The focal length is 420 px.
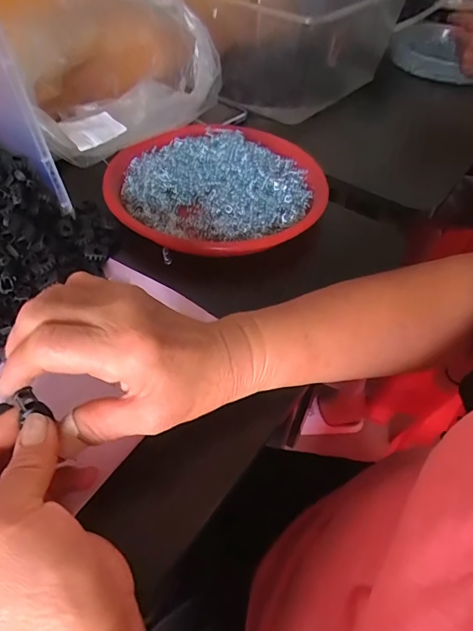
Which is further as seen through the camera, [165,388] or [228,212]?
[228,212]

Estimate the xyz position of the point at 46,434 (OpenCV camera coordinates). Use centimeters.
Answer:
(-9.9, 6.2, 21.7)

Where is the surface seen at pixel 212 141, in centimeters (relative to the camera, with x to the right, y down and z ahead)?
(-2.6, -19.0, 45.7)

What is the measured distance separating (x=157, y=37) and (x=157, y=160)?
213 millimetres

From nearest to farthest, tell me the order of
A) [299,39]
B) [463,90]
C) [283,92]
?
1. [299,39]
2. [283,92]
3. [463,90]

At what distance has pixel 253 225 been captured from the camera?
16.44 inches

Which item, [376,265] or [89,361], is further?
[376,265]

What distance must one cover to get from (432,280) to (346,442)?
2.802 ft

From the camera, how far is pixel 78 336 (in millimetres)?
206

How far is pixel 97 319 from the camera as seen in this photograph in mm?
214

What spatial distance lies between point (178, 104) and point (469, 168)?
707mm

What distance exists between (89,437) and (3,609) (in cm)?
8.2

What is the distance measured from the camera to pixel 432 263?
32.6 centimetres

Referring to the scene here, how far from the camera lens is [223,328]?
263 mm

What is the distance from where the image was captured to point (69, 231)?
1.260 ft

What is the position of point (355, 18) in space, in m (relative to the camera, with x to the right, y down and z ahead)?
(0.161, -0.400, 0.562)

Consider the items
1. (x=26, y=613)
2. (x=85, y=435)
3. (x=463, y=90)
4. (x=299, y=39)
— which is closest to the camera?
(x=26, y=613)

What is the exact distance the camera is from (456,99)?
0.76m

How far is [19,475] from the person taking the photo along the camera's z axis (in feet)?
0.64

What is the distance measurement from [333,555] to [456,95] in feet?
2.61

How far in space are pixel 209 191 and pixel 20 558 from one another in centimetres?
36.5

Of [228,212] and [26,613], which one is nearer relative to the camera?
[26,613]

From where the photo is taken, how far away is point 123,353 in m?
0.20
